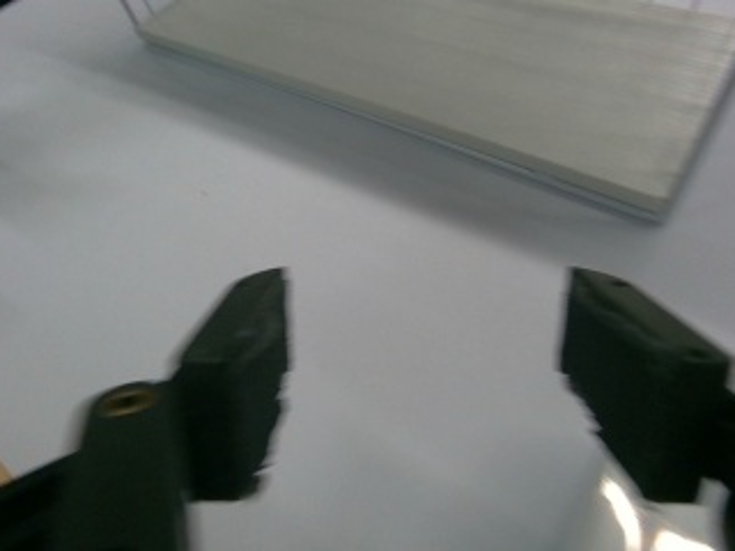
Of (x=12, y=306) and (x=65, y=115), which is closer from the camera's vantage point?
(x=12, y=306)

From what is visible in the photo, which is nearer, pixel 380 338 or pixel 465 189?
pixel 380 338

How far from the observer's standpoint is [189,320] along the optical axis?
0.242 m

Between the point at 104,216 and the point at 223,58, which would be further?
the point at 223,58

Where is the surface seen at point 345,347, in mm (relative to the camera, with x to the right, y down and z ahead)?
(-9, 32, 219)

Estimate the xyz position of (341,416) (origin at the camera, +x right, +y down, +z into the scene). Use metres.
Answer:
(-0.011, 0.057, 0.202)

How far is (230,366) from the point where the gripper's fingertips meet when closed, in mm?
53

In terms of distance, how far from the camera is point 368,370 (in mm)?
211

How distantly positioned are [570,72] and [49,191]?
1.046ft

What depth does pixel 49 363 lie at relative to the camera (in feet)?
0.791

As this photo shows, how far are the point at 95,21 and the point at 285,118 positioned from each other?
0.250 metres

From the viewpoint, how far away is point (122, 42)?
40.6cm

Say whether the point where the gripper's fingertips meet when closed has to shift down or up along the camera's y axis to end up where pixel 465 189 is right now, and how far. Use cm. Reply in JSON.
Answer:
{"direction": "up", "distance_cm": 5.3}

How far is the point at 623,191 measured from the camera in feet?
0.737

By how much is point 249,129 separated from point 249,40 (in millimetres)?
79

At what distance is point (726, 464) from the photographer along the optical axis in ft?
0.225

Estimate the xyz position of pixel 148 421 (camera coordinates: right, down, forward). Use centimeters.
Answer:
(-2.8, 1.9, 6.4)

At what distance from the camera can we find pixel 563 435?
0.598 ft

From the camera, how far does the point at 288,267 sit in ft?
0.817

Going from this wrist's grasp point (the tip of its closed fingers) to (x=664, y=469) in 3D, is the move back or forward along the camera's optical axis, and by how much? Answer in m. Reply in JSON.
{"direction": "back", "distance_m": 0.040}

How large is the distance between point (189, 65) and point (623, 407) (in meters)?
0.381

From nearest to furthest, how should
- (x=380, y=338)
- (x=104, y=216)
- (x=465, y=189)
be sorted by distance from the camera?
(x=380, y=338) < (x=465, y=189) < (x=104, y=216)

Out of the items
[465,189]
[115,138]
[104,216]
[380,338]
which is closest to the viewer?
[380,338]

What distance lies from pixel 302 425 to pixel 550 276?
12.5cm

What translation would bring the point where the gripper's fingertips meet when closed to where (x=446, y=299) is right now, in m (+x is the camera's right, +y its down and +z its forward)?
(0.023, 0.002, 0.111)

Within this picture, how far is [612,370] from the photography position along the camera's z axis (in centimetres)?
8.0

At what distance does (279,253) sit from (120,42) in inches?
11.04
